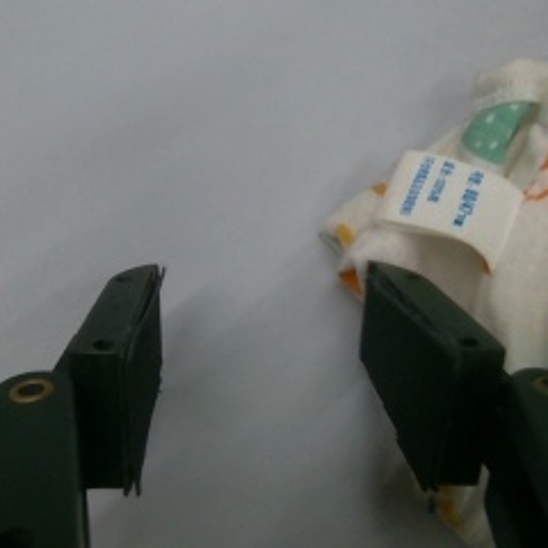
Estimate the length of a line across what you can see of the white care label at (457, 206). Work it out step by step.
Real size ≈ 2.7 cm
Edges: (391, 180), (510, 227)
Size in pixels = √((510 - 391)² + (227 - 180)²) = 128 px
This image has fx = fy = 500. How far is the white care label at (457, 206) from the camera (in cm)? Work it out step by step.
Distance = focal length · real size / size in pixels = 500 · 2.7 / 128 = 10.5 cm
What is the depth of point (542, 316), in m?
0.09
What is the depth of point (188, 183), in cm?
13.2
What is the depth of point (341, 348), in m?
0.11
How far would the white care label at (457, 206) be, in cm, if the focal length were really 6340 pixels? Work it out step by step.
Distance = focal length · real size / size in pixels = 6340 · 2.7 / 128 = 133.7 cm
